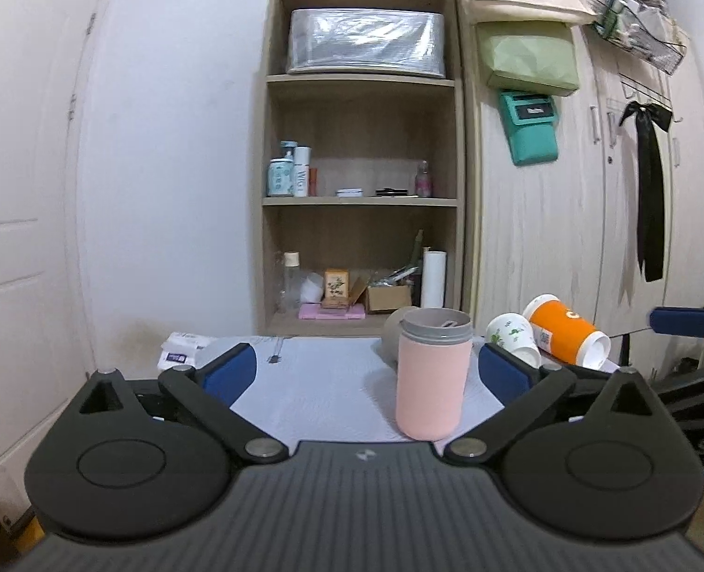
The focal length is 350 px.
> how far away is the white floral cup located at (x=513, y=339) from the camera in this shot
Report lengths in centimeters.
Its depth is about 39.2cm.
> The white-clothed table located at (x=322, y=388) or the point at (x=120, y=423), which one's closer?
Closer: the point at (x=120, y=423)
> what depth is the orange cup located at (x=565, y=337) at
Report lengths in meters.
About 0.409m.
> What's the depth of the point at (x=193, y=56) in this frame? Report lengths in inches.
The point at (x=193, y=56) sits about 38.2in away.
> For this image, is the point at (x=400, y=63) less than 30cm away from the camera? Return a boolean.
false
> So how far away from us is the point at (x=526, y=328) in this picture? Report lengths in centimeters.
About 41.4cm from the camera.
